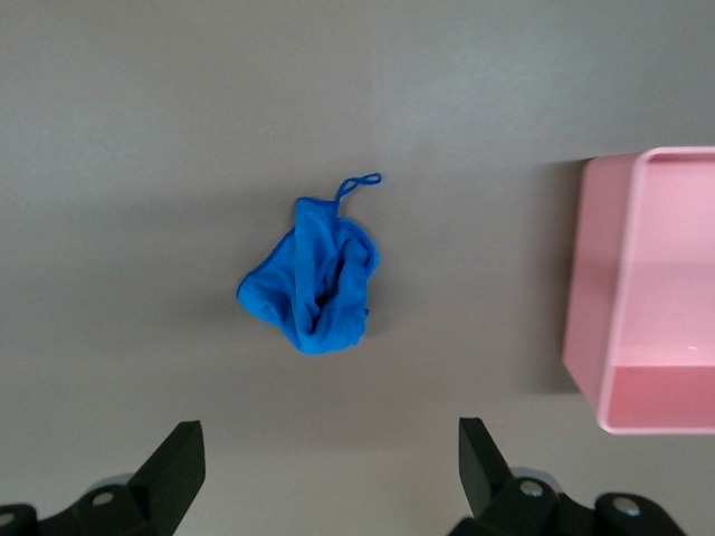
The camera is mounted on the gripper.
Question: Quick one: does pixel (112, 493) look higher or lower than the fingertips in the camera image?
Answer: Lower

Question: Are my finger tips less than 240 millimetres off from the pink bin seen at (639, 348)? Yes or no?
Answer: No

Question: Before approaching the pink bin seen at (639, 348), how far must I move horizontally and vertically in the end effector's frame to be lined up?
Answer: Right: 312 millimetres, down: 59 millimetres

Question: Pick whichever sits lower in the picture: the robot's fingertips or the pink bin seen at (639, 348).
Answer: The robot's fingertips

